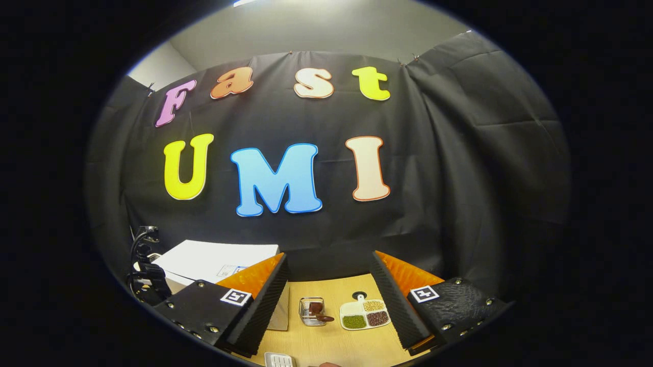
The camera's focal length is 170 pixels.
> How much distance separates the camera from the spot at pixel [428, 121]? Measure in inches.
23.7
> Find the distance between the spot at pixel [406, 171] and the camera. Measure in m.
0.646
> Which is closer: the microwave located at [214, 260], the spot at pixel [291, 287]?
microwave located at [214, 260]
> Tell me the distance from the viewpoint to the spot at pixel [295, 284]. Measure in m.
0.553
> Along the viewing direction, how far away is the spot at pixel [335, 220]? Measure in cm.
62.9
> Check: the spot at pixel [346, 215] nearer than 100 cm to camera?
Yes
